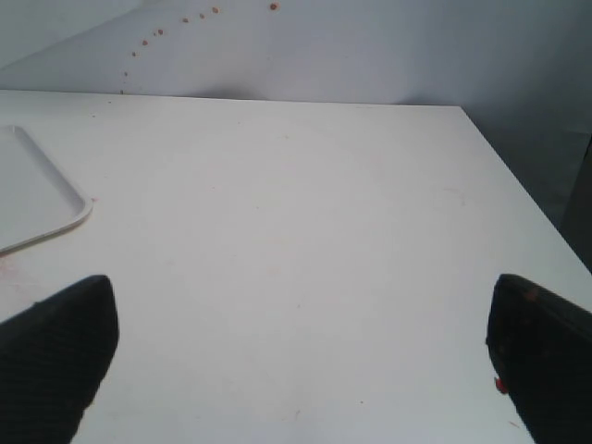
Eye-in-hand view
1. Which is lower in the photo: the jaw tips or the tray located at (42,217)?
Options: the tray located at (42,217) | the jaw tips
the jaw tips
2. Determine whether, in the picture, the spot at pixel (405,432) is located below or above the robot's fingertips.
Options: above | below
below
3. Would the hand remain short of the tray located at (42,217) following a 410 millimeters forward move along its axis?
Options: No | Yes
No
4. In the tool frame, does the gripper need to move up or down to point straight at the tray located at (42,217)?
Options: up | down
down
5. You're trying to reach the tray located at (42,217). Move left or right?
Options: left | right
left
